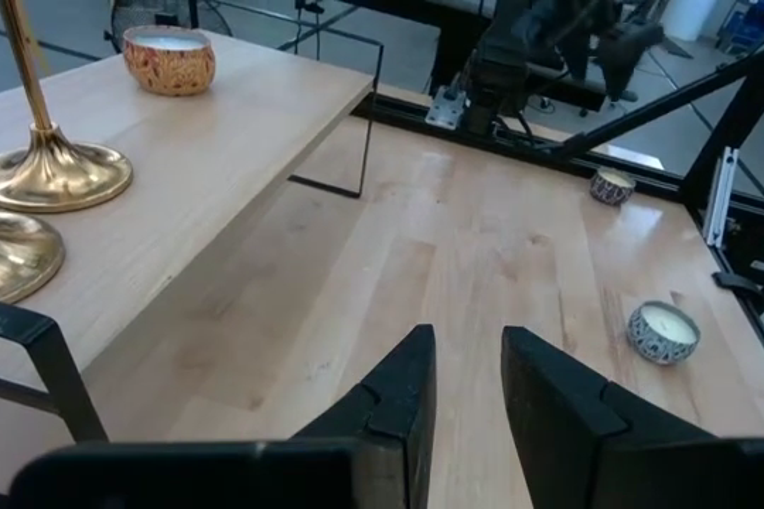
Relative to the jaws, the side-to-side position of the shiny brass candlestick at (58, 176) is 20cm to the left.
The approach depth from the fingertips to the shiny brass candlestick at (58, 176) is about 13cm.
